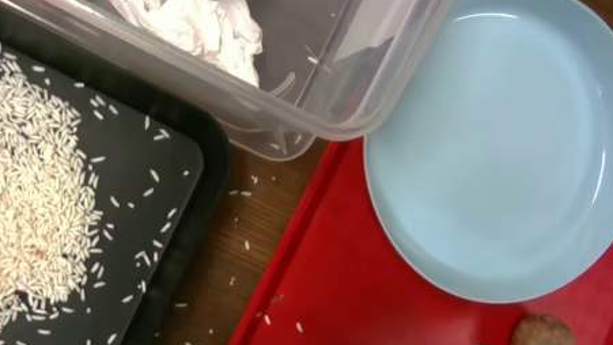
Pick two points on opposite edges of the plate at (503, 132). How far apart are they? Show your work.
Real size ≈ 18.2 cm
Edge pixels: (430, 280), (600, 19)
Size in pixels = √((600 - 430)² + (280 - 19)²) = 311 px
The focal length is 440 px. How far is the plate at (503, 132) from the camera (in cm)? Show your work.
Distance = focal length · real size / size in pixels = 440 · 18.2 / 311 = 25.7 cm
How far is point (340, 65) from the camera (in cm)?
22.1
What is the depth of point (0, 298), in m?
0.23
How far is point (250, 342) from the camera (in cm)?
25.8
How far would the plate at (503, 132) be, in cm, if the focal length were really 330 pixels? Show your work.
Distance = focal length · real size / size in pixels = 330 · 18.2 / 311 = 19.3 cm
